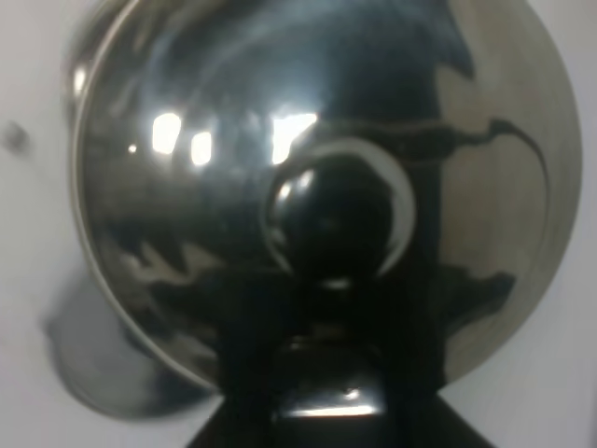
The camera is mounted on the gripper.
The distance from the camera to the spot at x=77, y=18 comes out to 23.1 cm.
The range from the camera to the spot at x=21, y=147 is 23.2 cm.
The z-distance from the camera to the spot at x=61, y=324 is 25.2 cm.
